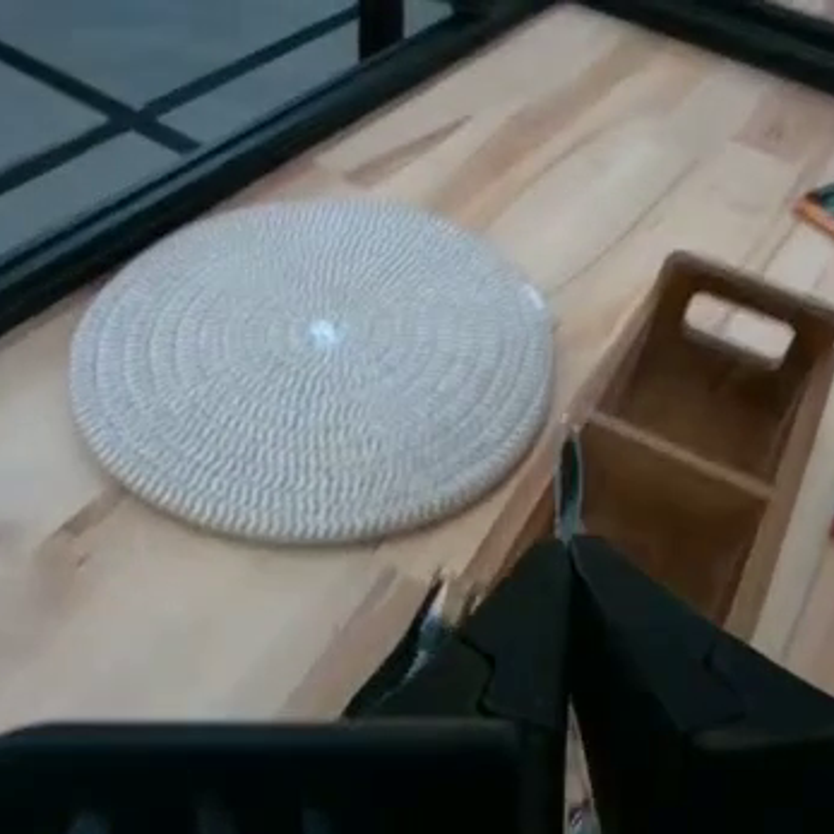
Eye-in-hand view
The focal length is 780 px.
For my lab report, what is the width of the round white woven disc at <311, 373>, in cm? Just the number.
19.0
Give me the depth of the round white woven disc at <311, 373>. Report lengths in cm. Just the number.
31.3
